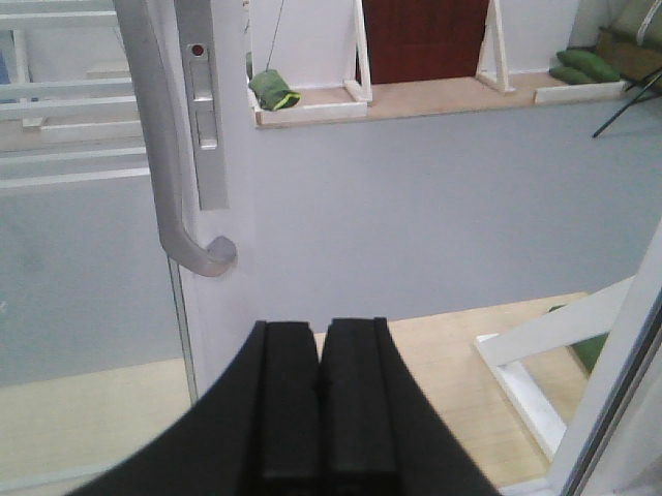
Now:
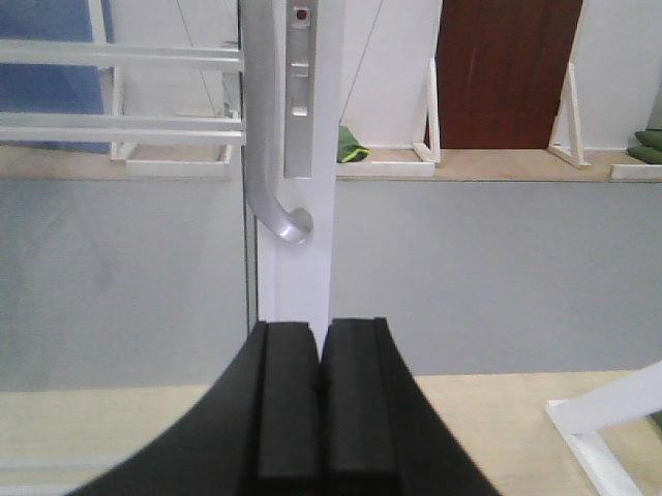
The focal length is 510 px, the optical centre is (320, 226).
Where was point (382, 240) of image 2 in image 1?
[319, 188]
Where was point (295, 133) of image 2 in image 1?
[206, 167]
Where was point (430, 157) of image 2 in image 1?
[362, 95]
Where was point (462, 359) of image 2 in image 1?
[400, 302]
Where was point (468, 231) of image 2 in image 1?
[401, 172]
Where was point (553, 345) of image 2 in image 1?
[482, 280]
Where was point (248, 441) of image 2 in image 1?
on the gripper
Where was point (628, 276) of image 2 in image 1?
[548, 205]
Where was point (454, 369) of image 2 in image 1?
[393, 313]
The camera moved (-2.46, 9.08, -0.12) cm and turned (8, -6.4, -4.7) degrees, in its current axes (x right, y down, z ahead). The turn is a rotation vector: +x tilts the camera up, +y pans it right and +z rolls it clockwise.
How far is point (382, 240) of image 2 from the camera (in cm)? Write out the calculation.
Same point in image 1: (319, 188)
Lens distortion: small
Corrected for the turn = (319, 188) rotated by (-8, 6.4, 4.7) degrees = (376, 262)
Disparity in y = 262 - 240 = 22 px
Pixels from centre = 262 - 226 = 36 px
Depth = (focal length * move down - pixels from centre * move ahead) / disparity = (510 * 9.08 - 36 * (-0.12)) / 22 = (4630.8 - (-4.32)) / 22 = 4635.12 / 22 = 210.7 cm
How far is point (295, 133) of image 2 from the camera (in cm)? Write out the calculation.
Same point in image 1: (206, 167)
Lens distortion: small
Corrected for the turn = (206, 167) rotated by (-8, 6.4, 4.7) degrees = (267, 232)
Disparity in y = 232 - 133 = 99 px
Pixels from centre = 232 - 226 = 6 px
Depth = (focal length * move down - pixels from centre * move ahead) / disparity = (510 * 9.08 - 6 * (-0.12)) / 99 = (4630.8 - (-0.72)) / 99 = 4631.52 / 99 = 46.8 cm
